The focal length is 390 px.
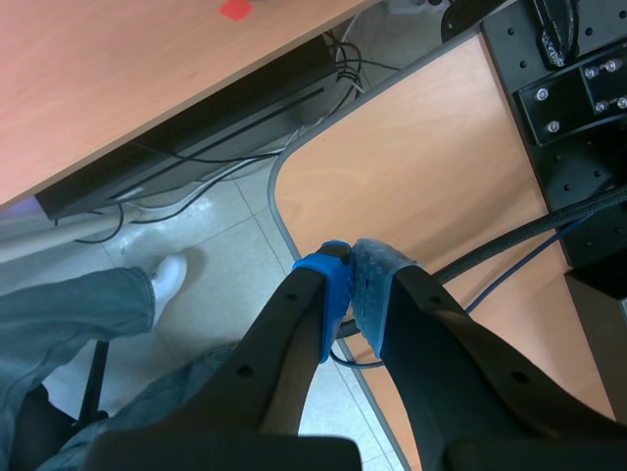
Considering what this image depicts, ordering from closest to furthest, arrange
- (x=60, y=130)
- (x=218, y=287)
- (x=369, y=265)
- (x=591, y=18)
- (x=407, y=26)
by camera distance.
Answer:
(x=369, y=265), (x=591, y=18), (x=60, y=130), (x=407, y=26), (x=218, y=287)

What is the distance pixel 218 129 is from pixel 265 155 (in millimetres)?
506

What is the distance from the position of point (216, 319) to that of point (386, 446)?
2.227 feet

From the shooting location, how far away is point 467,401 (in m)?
0.071

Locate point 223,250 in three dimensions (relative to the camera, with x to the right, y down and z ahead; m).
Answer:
(-0.268, 0.022, 1.116)

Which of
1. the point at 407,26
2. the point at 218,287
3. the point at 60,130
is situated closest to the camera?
the point at 60,130

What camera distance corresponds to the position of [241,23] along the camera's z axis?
348 millimetres

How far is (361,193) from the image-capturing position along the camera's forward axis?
37.0cm

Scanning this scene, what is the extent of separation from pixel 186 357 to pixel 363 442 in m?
0.621

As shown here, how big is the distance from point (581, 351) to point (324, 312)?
41.2 centimetres

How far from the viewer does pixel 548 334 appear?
1.305ft

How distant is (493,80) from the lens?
0.346 metres

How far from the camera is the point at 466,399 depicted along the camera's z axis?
0.071m

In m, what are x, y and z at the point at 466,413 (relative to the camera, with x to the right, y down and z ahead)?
(0.028, 0.032, 0.072)

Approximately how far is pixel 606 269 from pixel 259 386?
402 millimetres

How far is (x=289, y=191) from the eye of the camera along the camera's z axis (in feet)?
1.217

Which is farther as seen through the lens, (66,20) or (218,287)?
(218,287)

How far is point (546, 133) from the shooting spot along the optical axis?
342mm

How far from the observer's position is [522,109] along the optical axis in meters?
0.342

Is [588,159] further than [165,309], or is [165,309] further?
[165,309]

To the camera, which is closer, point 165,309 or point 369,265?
point 369,265

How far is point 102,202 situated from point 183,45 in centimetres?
38.7

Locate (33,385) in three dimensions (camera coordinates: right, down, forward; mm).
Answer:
(-577, 290, 778)
